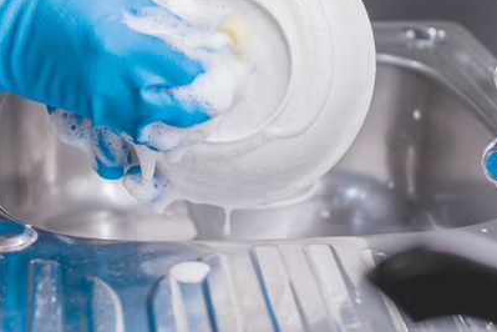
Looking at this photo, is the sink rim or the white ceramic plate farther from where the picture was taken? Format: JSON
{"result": "sink rim"}
